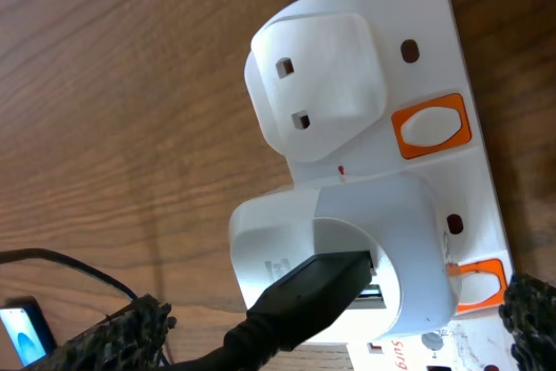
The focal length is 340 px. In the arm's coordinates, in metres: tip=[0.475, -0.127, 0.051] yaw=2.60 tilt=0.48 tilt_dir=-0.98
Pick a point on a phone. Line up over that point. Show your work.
Phone: at (22, 318)
Where the gripper would land: (379, 240)
Error right in the image: about -0.338 m
Error up in the image: about -0.138 m
Image right, in the arm's axes = (cos(yaw), sin(yaw)) = (cos(2.60), sin(2.60)) = (-0.857, 0.516)
Image up, in the arm's axes = (-sin(yaw), cos(yaw)) = (-0.516, -0.857)
Move = error right * image right + error up * image up = -0.338 * (-0.857, 0.516) + (-0.138) * (-0.516, -0.857) = (0.361, -0.056) m
Target = tip + move = (0.475, -0.127) + (0.361, -0.056) = (0.836, -0.183) m
Distance to move = sqrt(0.361^2 + (-0.056)^2) = 0.365 m
Lined up to begin with (within 0.02 m)? 0.365 >= 0.02, so no
